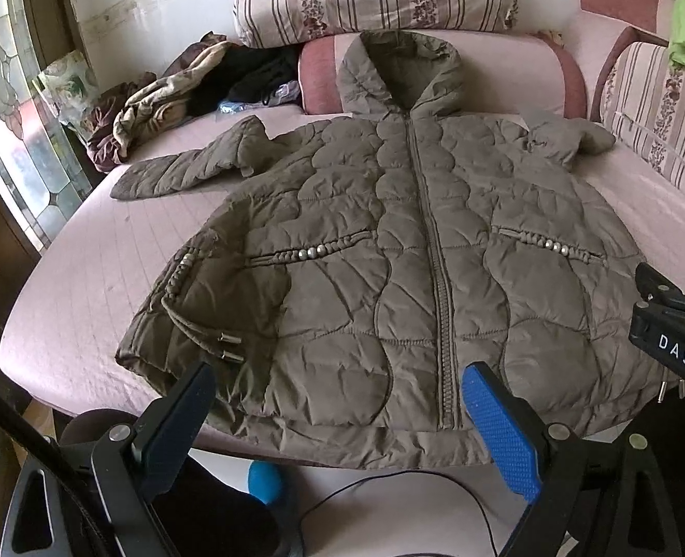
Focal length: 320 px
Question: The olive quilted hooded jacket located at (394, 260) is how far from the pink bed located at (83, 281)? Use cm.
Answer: Estimated: 47.2 cm.

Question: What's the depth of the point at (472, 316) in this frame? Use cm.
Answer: Its depth is about 23.7 cm.

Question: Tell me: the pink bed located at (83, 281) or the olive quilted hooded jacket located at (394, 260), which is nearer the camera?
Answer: That would be the olive quilted hooded jacket.

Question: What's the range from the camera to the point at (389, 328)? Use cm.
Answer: Estimated at 24.3 cm.

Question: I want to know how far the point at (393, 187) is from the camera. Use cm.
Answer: Estimated at 38.7 cm.

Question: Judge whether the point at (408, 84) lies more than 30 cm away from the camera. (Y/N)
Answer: Y

